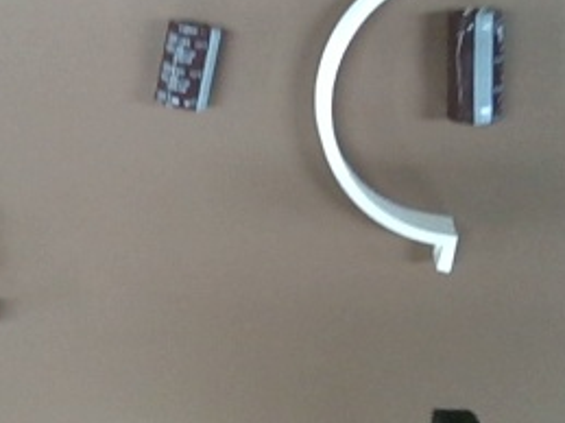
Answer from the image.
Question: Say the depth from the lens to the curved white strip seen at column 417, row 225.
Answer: 487 millimeters.

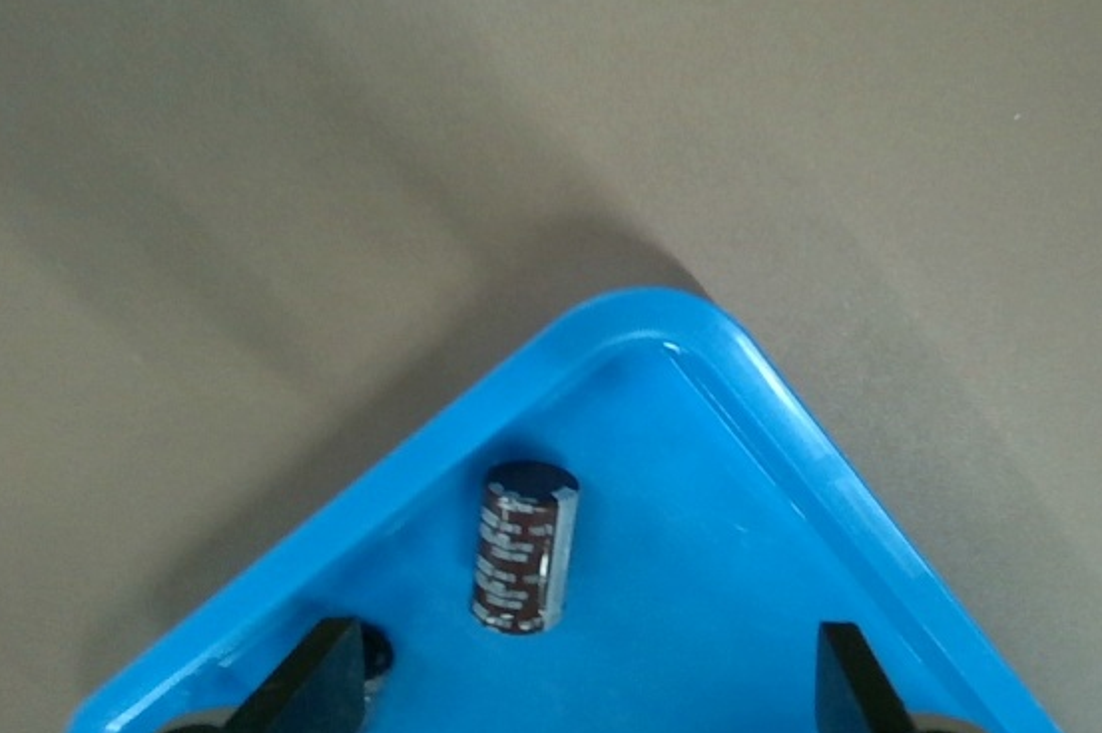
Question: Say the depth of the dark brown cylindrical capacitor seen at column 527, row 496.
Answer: 223 millimeters.

